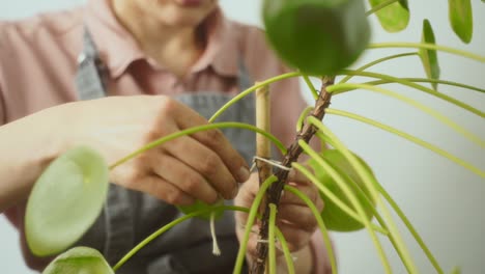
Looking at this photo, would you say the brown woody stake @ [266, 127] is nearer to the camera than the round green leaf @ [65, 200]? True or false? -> false
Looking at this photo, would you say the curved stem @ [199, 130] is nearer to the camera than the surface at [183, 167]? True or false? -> true
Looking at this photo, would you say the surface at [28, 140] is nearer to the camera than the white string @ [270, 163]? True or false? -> false
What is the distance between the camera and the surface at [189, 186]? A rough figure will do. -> approximately 78 centimetres
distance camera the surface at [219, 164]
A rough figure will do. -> approximately 78 centimetres
